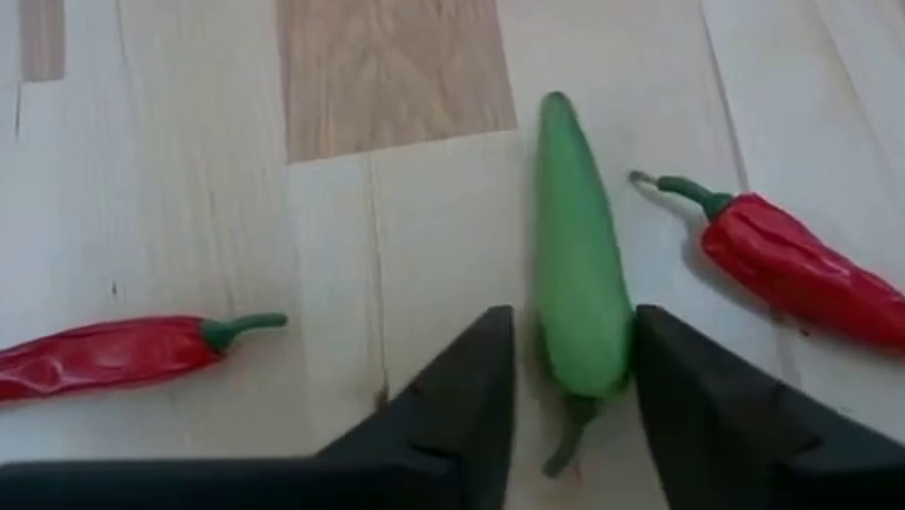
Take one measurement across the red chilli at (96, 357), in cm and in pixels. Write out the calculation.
Physical size ~ 1.1 cm
Edges: (90, 326), (102, 387)
Apparent size = sqrt((102 - 90)**2 + (387 - 326)**2) = 62 px
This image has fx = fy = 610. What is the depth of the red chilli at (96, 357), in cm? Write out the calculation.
Distance = focal length * physical size / apparent size = 610 * 1.1 / 62 = 10.8 cm
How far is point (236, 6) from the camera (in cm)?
12.8
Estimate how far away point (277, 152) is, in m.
0.120
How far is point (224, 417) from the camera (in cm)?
10.9
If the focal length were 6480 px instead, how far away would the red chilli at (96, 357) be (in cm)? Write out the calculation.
Distance = focal length * physical size / apparent size = 6480 * 1.1 / 62 = 115.0 cm
